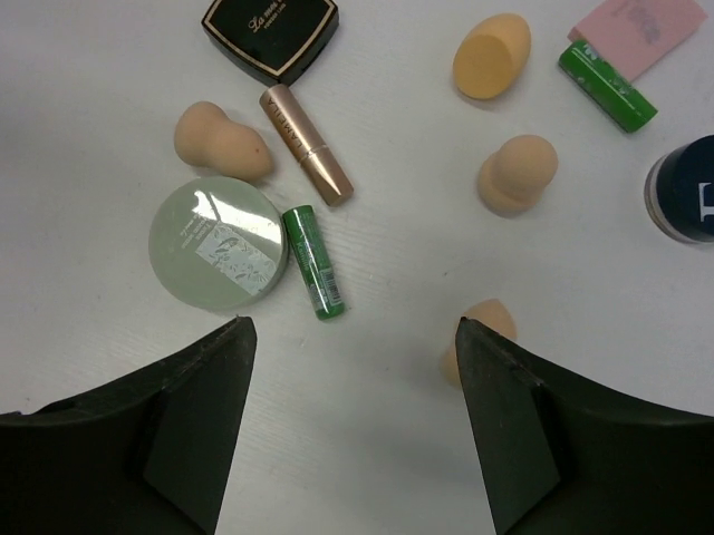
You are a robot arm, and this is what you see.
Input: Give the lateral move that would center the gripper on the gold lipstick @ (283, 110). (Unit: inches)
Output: Left by 1.7 in.
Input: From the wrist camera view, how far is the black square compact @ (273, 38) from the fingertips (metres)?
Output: 0.203 m.
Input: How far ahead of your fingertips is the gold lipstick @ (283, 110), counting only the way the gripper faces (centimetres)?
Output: 16.0 cm.
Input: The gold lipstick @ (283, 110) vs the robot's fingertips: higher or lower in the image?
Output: Higher.
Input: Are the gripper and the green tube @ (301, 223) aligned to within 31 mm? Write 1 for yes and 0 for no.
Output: 0
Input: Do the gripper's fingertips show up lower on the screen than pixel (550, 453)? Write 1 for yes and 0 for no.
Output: 0.
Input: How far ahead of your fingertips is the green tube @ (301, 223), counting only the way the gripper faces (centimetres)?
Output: 10.5 cm.
